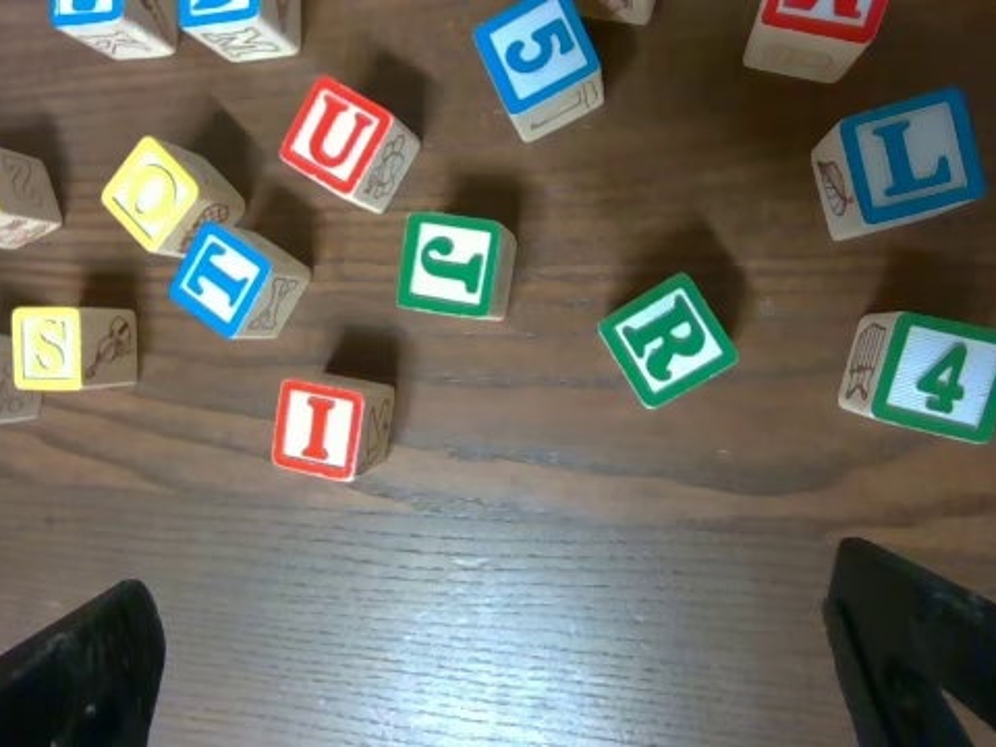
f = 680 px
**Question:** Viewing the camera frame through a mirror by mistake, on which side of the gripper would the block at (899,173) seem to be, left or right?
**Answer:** Left.

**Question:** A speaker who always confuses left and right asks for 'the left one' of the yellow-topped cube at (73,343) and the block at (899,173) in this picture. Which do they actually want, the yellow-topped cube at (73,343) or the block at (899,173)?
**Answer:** The block.

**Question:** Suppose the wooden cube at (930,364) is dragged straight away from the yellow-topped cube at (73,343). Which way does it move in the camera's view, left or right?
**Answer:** Right.

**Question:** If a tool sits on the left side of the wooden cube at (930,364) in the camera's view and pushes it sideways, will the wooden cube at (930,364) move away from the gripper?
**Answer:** Yes.

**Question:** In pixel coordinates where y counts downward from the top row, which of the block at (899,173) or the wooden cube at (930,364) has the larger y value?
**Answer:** The wooden cube.

